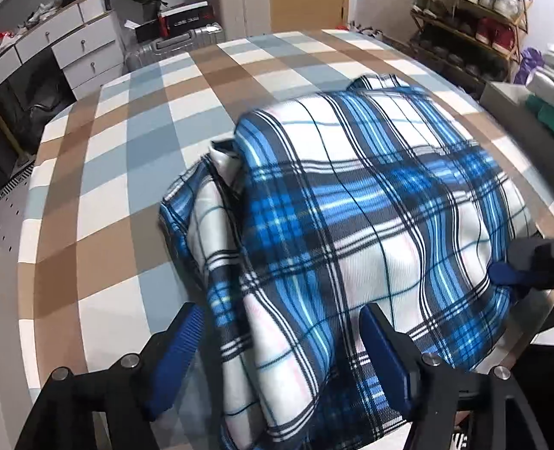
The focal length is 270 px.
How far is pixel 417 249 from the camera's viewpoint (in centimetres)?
12.3

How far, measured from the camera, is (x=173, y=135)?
0.257m

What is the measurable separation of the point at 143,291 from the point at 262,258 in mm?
105

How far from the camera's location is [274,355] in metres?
0.092

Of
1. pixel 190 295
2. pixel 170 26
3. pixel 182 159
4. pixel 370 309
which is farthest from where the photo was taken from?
pixel 170 26

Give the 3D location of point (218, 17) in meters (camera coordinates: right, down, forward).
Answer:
(-0.302, -1.070, 1.032)

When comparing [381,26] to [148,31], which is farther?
[381,26]

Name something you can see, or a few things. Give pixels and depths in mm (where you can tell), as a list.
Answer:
- shirt (349, 222): 119 mm
- shoe rack (471, 7)
- checked table (117, 213): 200 mm

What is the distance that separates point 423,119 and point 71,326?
0.305 metres

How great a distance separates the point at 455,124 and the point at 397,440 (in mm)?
231

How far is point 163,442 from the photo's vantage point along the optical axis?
106 millimetres

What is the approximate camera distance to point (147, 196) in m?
0.209

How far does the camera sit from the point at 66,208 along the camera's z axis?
0.207 meters

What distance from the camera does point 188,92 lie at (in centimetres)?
31.3

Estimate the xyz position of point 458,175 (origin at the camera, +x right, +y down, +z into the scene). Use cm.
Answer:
(12.1, -3.5, 14.6)

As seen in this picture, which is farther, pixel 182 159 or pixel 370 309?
pixel 182 159

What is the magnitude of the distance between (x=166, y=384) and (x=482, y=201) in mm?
203

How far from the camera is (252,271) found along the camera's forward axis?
0.108 metres
